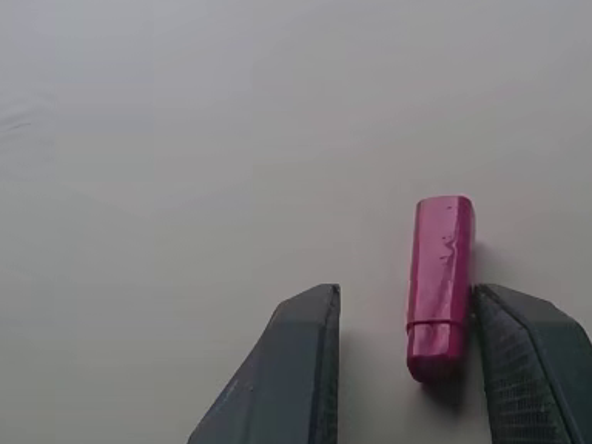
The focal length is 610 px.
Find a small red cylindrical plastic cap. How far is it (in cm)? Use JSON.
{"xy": [441, 285], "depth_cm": 10.2}
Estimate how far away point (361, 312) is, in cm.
10.6
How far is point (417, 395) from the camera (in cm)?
9.7
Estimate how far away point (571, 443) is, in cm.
6.2
